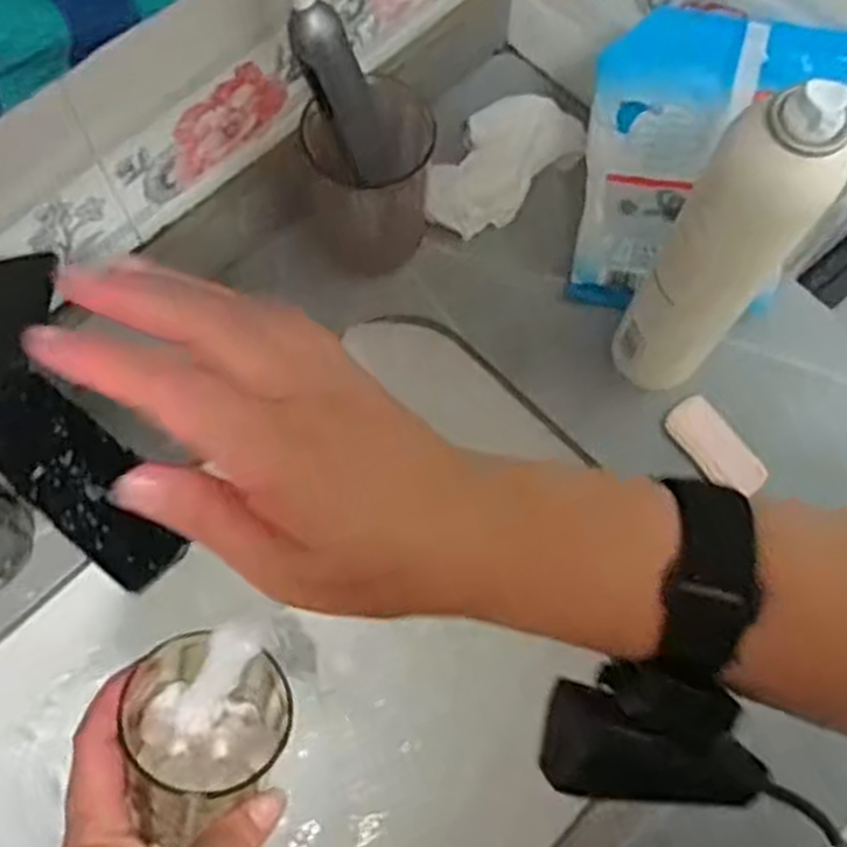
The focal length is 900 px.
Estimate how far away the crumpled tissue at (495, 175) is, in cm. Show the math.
Opposite edges: (429, 221), (558, 104)
Real size ≈ 11.0 cm
Size in the image = √((558 - 429)² + (221 - 104)²) = 174 px
Distance = focal length × real size / size in the image = 900 × 11.0 / 174 = 56.9 cm
